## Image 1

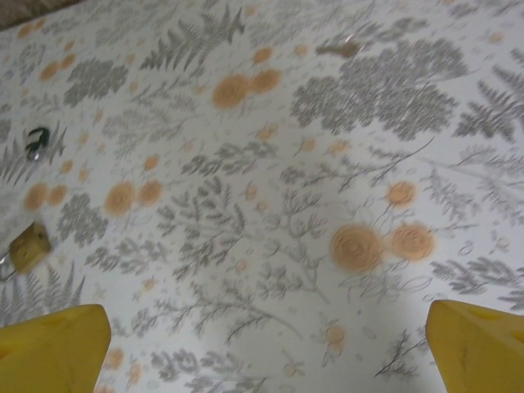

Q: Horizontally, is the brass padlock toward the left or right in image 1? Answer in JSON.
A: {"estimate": "left"}
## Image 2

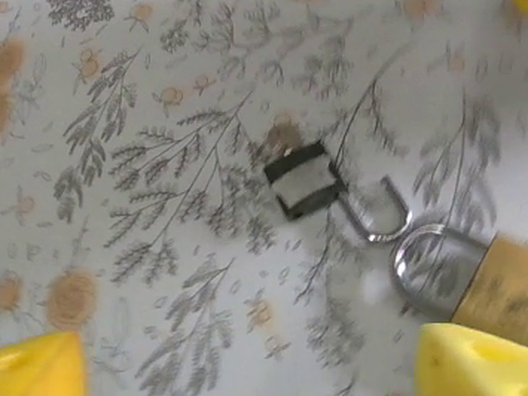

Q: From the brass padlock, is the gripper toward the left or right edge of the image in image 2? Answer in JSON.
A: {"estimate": "left"}
